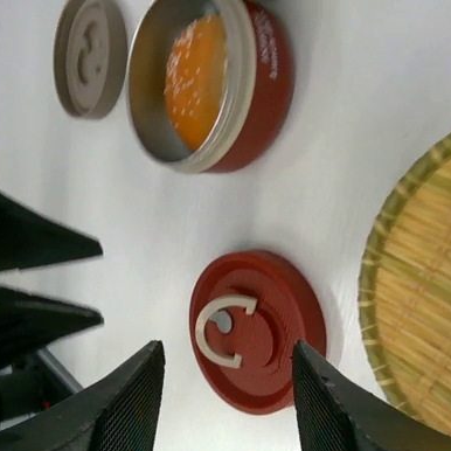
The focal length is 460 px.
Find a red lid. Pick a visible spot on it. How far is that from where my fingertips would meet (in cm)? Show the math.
Where the fingertips would meet: pixel (225, 346), depth ≈ 14.9 cm
Red lid: pixel (254, 304), depth ≈ 31.0 cm
Ahead = object depth - fingertip depth = 31.0 - 14.9 = 16.1 cm
Right of the fingertips ≈ 1.5 cm
Down from the fingertips ≈ -0.7 cm
Total distance = √(ahead² + right² + down²) = √(16.1² + 1.5² + (-0.7)²) = 16.2 cm
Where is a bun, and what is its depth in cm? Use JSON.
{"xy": [196, 63], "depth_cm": 27.1}
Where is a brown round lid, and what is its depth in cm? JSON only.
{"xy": [90, 51], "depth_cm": 45.1}
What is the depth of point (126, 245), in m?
0.448
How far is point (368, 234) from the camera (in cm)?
26.1
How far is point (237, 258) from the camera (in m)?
0.315
